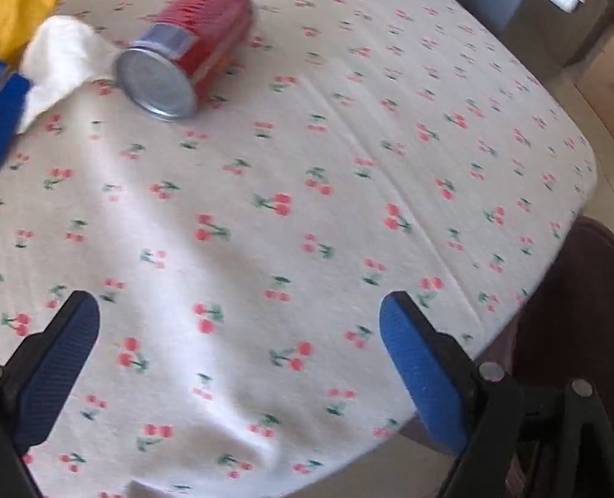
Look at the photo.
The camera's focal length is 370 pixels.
Say the depth of the cherry-print tablecloth at 254,208. I need it in cm. Round it. Tell me briefly.
Depth: 18 cm.
How far does the white tissue at 61,57 sit from the cherry-print tablecloth at 254,208, in cm? Round it. Tell me briefly.
It comes to 15 cm.
Quick check: how far is the spot at 496,303 from the red can at 194,45, in cm? Round it. Tell me briefly.
Approximately 21 cm.
